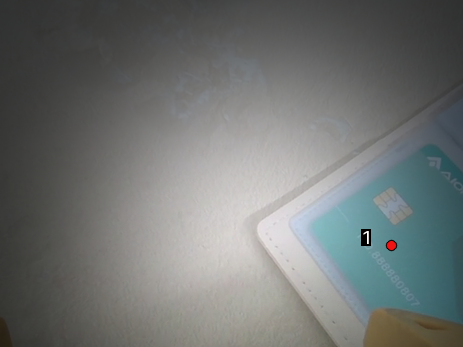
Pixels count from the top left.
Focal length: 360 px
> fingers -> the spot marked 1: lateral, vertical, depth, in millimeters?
Right: 69 mm / up: 6 mm / forward: 30 mm.
